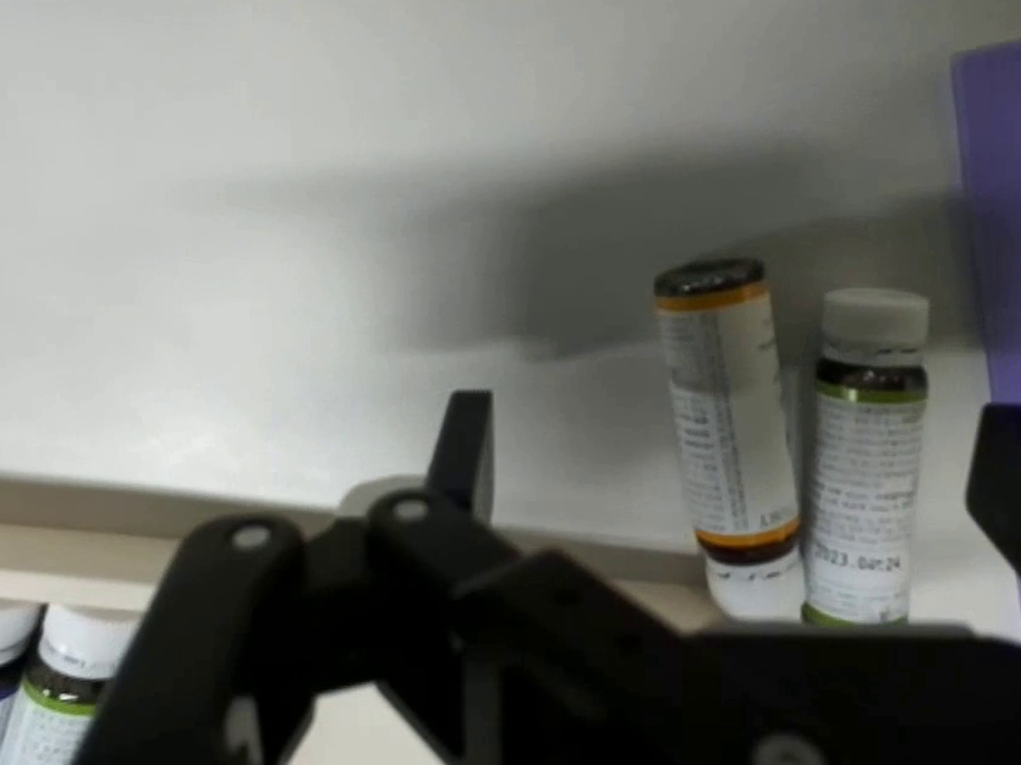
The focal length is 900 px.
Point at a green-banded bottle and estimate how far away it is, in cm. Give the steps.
Pixel: (868, 483)
Opposite edges: (815, 455), (921, 461)
Apparent size = √((921 - 815)² + (461 - 455)²) = 106 px
Actual size ≈ 2.2 cm
Distance from the camera = focal length · actual size / apparent size = 900 · 2.2 / 106 = 18.7 cm
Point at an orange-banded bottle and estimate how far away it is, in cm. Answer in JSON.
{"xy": [725, 412], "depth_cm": 18.7}
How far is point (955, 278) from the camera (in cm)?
21.0
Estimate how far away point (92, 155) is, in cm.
19.0
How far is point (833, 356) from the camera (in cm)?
19.7
